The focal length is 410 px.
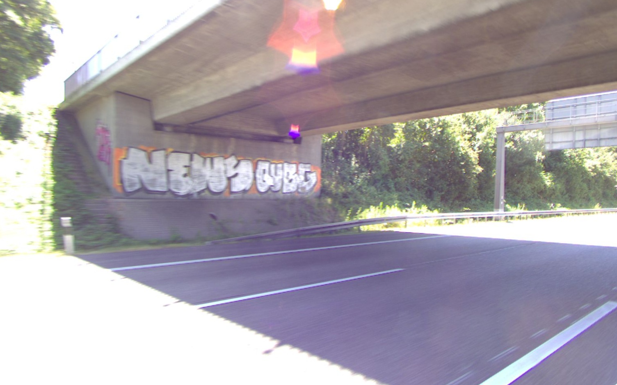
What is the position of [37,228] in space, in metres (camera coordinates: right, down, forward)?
(-8.96, 1.14, 12.91)

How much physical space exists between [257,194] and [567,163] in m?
47.4

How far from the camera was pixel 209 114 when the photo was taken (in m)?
18.2

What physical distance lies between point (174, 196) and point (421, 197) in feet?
62.5

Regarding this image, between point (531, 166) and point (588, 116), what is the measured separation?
15388mm

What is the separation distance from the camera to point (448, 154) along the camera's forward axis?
33745mm

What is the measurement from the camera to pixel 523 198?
43434 millimetres

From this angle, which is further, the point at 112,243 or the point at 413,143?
the point at 413,143

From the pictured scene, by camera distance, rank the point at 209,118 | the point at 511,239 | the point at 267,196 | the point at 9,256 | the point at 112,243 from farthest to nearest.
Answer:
the point at 267,196
the point at 209,118
the point at 511,239
the point at 112,243
the point at 9,256

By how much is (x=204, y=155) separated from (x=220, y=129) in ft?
8.81

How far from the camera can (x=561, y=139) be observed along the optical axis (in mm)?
31363

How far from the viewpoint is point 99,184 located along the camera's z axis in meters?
18.4

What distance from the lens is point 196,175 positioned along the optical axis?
20.9 m

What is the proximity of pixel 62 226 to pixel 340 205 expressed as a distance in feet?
51.9

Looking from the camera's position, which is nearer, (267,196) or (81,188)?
(81,188)

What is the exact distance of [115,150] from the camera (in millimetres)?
18030

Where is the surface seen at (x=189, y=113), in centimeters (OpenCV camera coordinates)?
(-539, -342, 1814)

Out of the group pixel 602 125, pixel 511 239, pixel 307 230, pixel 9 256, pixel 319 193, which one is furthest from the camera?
pixel 602 125

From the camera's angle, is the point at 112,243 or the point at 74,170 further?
the point at 74,170

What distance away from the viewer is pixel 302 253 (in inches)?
435

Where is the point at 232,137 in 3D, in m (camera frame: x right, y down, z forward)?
(-4.20, -2.95, 22.41)

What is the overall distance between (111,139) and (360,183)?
686 inches

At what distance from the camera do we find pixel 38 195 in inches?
568
